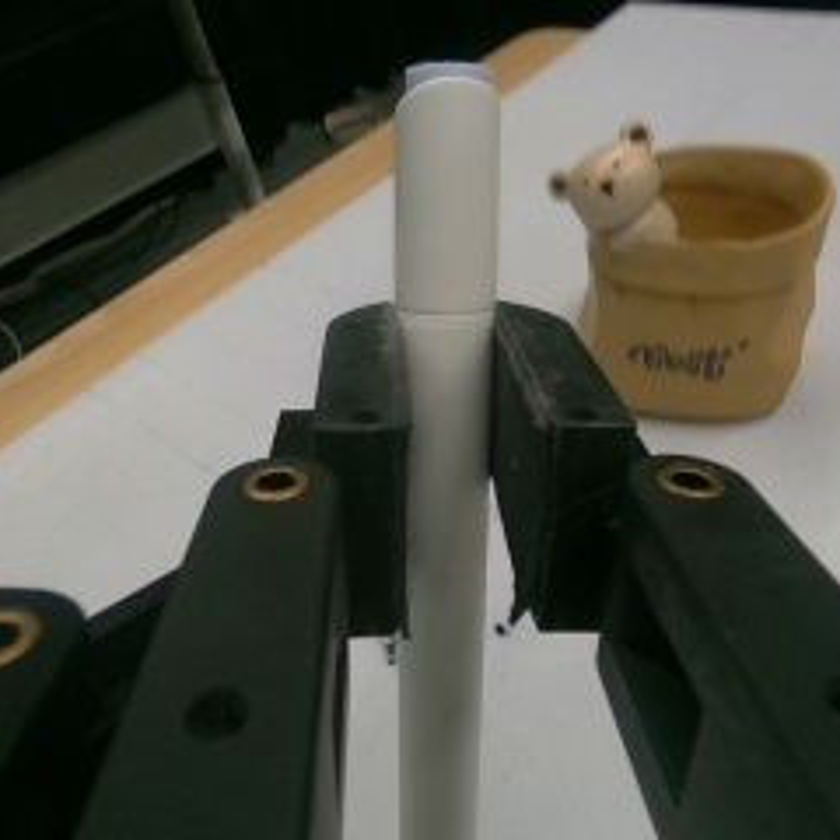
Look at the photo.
Verify: width of the tan cup > 4 cm?
yes

Identify whichever of the tan cup and the white marker lies farther from the camera.
the tan cup

Estimate how far the tan cup located at (698, 306) lies from the white marker located at (449, 103) in the physical scene.
around 17.9 cm

